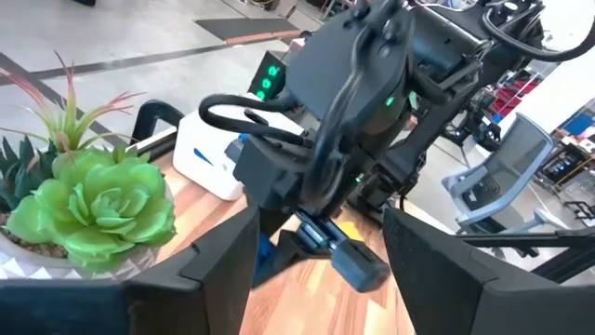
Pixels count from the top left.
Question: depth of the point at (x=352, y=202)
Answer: It's roughly 64.2 centimeters from the lens.

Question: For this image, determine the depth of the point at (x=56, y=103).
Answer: It's roughly 165.5 centimeters from the lens.

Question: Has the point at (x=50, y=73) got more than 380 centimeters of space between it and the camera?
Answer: No

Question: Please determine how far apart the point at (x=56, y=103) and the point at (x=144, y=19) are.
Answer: Estimated: 180.6 centimeters.

